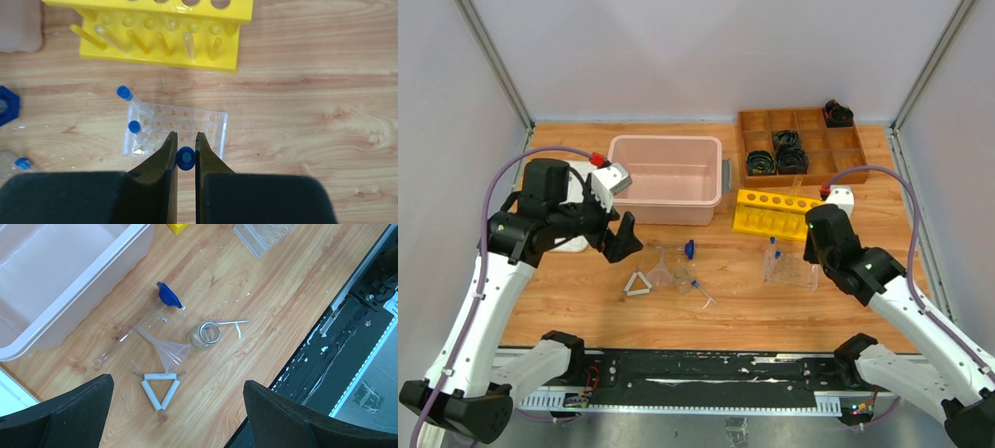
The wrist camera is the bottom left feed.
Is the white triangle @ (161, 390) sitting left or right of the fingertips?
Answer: In this image, the white triangle @ (161, 390) sits on the gripper's left.
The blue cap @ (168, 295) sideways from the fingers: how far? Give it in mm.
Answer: The arm's lateral step to align the jaws with the blue cap @ (168, 295) is 19 millimetres to the left.
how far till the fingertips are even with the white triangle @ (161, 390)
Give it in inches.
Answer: Along the gripper's pointing direction, the white triangle @ (161, 390) lies ahead of the fingertips by 4.8 inches.
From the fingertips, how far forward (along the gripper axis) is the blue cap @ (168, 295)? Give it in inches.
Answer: The fingertips would come level with the blue cap @ (168, 295) after a forward move of 8.8 inches.
